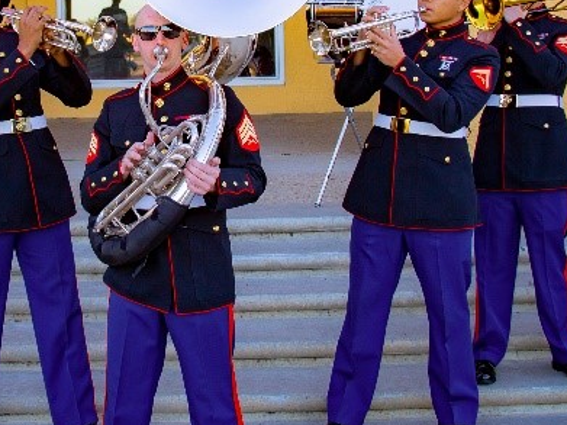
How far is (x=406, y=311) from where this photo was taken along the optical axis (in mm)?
6508

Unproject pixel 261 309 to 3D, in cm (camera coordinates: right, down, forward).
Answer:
(-12, 51, 639)

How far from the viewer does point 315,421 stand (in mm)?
5456

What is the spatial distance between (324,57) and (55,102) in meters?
8.00

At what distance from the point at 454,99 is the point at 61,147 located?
5844 mm

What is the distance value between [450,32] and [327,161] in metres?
4.16

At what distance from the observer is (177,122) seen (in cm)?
417

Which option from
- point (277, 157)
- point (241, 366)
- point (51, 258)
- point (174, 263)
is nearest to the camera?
point (174, 263)

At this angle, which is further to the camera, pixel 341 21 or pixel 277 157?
pixel 277 157

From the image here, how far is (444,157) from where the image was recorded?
4970mm

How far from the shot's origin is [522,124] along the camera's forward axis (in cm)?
574

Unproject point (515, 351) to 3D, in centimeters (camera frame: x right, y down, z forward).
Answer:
(112, 67, 608)

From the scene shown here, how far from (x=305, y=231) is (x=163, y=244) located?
3067 millimetres

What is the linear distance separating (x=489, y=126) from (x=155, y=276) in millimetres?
2233

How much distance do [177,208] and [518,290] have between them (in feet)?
10.3

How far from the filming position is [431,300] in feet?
16.4

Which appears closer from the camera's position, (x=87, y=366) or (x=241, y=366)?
(x=87, y=366)

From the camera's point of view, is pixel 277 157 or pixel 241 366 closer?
pixel 241 366

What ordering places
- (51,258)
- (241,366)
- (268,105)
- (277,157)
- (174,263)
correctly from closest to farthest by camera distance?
(174,263), (51,258), (241,366), (277,157), (268,105)

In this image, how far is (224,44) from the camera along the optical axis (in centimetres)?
412

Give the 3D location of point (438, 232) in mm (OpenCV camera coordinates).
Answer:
(615, 79, 4932)

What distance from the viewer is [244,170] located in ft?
13.7

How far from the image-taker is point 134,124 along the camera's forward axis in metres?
4.26
